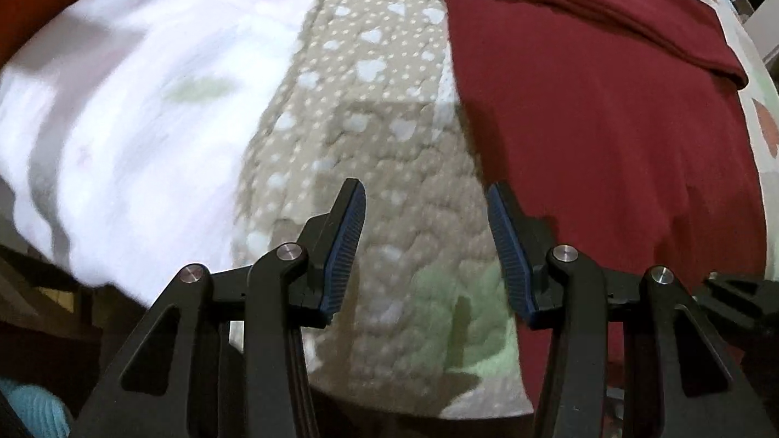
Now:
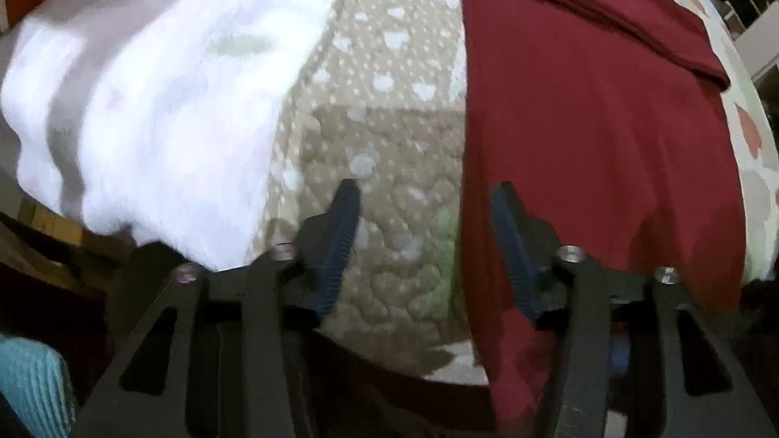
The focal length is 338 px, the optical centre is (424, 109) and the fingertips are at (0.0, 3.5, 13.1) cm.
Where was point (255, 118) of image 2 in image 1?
[215, 177]
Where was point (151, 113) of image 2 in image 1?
[114, 173]
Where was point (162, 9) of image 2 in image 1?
[127, 50]
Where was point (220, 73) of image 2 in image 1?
[180, 124]
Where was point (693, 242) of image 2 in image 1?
[711, 247]
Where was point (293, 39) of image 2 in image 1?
[256, 76]
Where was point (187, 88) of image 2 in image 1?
[145, 146]
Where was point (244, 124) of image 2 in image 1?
[204, 184]
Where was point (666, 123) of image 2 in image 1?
[680, 127]
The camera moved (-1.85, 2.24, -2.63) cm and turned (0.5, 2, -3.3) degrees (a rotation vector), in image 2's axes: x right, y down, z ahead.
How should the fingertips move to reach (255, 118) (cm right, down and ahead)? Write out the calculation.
In image 1: (215, 177)
Lens distortion: too large to triangulate
Depth: about 16.1 cm
Right of the camera: about -8.8 cm
Down from the camera: about 0.4 cm
Offset = (right, down, depth) - fingertips = (-8.8, 0.4, 16.1) - (0.0, 3.5, 13.1) = (-8.8, -3.1, 3.0) cm
Between the fingers? no
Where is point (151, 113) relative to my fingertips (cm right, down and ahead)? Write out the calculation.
In image 1: (114, 173)
Lens distortion: too large to triangulate
Depth: about 14.1 cm
Right of the camera: about -15.0 cm
Down from the camera: about 0.2 cm
Offset = (right, down, depth) - fingertips = (-15.0, 0.2, 14.1) - (0.0, 3.5, 13.1) = (-15.0, -3.3, 1.0) cm
Between the fingers? no
